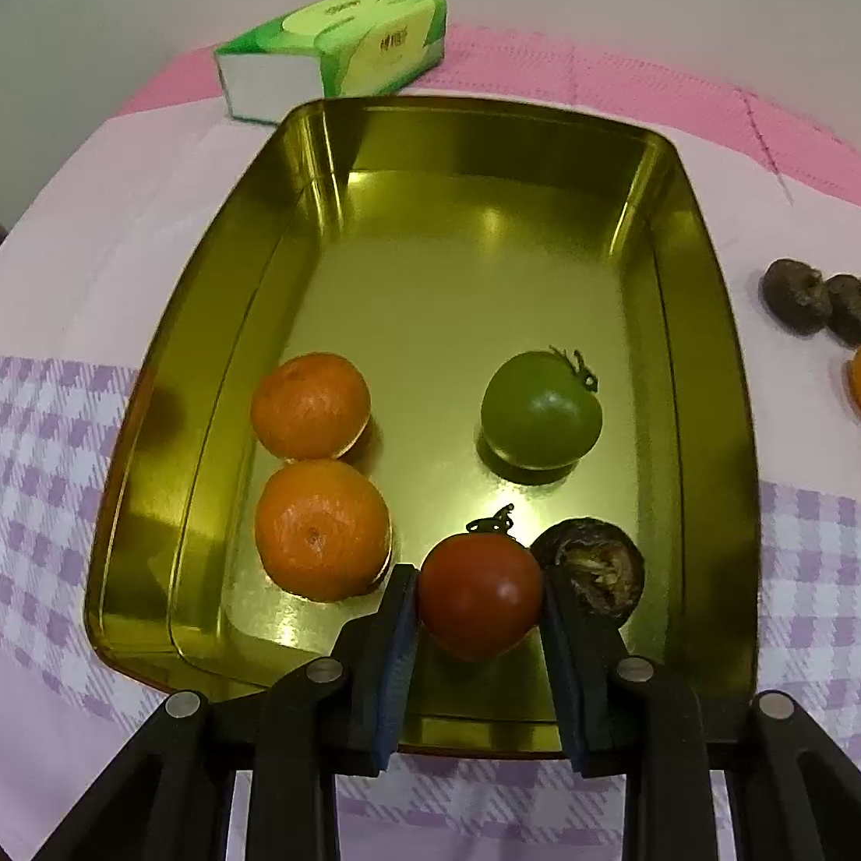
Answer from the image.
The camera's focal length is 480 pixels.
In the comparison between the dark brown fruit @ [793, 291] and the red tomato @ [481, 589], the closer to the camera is the red tomato.
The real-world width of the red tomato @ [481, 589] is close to 3 cm.
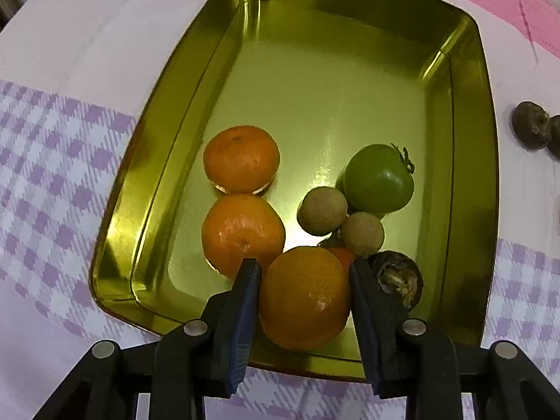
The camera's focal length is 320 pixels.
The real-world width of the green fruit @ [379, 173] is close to 4 cm.
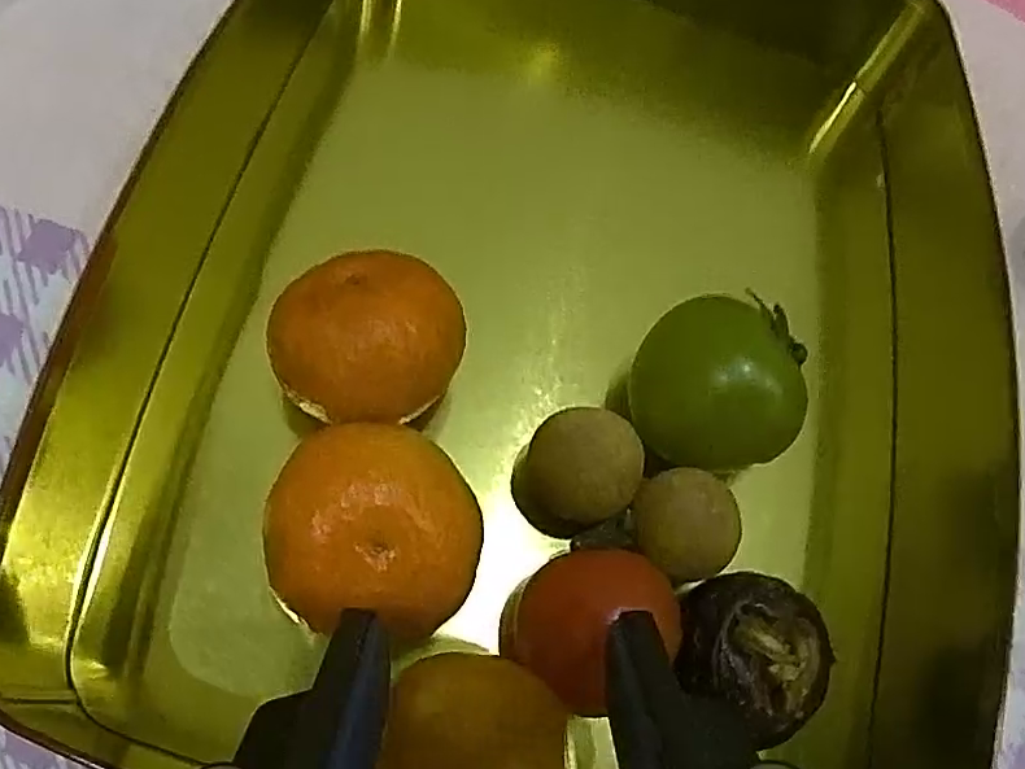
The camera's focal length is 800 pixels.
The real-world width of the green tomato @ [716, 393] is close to 4 cm.
